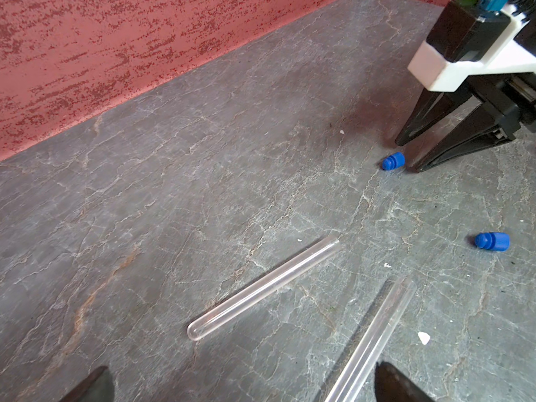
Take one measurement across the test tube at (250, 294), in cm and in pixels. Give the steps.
True size ≈ 15.7 cm
Endpoints: (188, 335), (338, 239)
Size in the image = √((338 - 188)² + (335 - 239)²) = 178 px
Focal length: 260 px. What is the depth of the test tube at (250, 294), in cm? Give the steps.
Distance from the camera = focal length × true size / size in the image = 260 × 15.7 / 178 = 22.9 cm
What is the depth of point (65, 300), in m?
0.239
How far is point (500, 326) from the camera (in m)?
0.207
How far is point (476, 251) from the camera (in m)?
0.244
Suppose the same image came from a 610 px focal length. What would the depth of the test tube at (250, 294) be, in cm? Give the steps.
Distance from the camera = focal length × true size / size in the image = 610 × 15.7 / 178 = 53.8 cm
